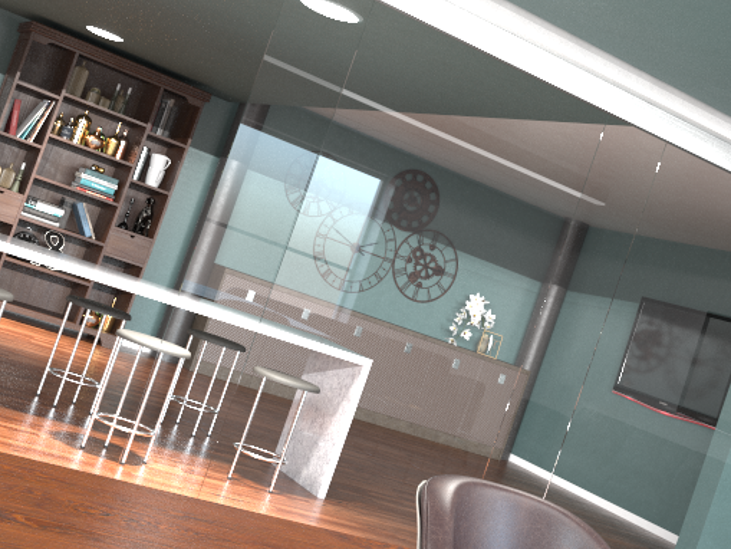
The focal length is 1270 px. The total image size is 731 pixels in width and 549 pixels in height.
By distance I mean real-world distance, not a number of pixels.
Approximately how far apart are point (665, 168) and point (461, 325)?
3.25 feet

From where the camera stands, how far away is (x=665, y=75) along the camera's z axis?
4.30m

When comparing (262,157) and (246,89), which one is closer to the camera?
(262,157)

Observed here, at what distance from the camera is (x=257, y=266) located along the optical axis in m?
3.99

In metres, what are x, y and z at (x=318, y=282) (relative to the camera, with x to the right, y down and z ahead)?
(-0.15, 0.03, 4.08)

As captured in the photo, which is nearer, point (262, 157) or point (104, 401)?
point (262, 157)

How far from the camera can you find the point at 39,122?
8.99m

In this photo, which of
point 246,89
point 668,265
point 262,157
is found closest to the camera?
point 262,157

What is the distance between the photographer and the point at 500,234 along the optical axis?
14.2 ft

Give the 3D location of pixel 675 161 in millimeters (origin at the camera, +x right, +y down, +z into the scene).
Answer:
(1140, -414, 4616)

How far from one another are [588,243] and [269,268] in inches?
47.3

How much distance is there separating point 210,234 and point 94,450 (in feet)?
6.00

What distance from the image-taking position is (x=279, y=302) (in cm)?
403

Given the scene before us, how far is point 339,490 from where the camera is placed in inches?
166

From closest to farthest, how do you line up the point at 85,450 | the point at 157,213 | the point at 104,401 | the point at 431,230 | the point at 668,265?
the point at 431,230, the point at 668,265, the point at 85,450, the point at 104,401, the point at 157,213

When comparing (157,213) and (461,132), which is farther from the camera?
(157,213)

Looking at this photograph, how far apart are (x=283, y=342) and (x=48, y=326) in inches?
224

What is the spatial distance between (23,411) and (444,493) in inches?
160

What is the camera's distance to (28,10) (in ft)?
28.8

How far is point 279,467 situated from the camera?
4109 mm

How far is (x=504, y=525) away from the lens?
2124mm

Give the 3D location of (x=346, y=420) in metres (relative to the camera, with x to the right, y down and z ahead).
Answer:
(-0.06, 0.48, 4.19)

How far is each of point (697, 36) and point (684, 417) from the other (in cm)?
168
